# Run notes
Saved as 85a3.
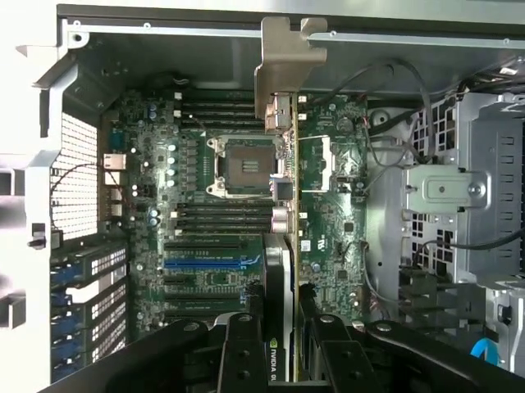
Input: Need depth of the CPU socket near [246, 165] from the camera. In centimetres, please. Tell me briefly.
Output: 38.7 centimeters, roughly.
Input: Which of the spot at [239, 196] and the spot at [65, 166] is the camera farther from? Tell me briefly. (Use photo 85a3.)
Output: That would be the spot at [239, 196].
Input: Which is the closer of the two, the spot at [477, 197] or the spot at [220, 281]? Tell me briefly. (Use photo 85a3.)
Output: The spot at [477, 197] is closer.
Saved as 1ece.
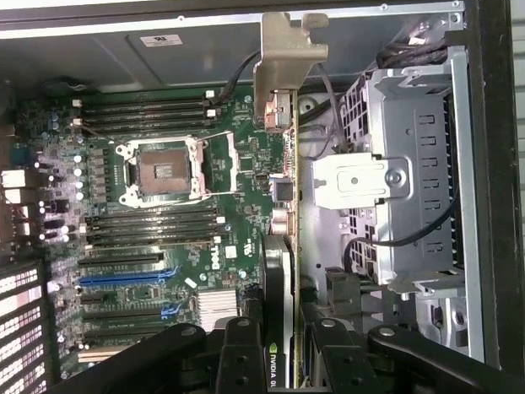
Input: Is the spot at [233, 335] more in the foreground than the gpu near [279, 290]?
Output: Yep
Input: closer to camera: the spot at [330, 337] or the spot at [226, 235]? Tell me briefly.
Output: The spot at [330, 337] is nearer the lens.
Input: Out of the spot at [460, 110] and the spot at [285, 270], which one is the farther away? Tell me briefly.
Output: The spot at [460, 110] lies farther out.
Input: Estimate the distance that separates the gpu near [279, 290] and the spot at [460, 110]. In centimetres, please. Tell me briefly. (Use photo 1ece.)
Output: My estimate is 18.8 centimeters.
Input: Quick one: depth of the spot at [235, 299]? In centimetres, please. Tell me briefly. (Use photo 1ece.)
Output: Roughly 37.0 centimeters.
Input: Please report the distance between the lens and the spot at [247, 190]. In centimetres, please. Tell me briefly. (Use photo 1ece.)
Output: The depth is 37.3 centimeters.
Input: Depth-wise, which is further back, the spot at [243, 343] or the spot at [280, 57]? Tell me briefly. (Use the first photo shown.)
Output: The spot at [280, 57].
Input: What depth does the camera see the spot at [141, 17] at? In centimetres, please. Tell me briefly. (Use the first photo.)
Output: About 23.4 centimeters from the camera.
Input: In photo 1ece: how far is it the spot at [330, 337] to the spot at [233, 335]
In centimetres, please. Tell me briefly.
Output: They're about 2.9 centimeters apart.
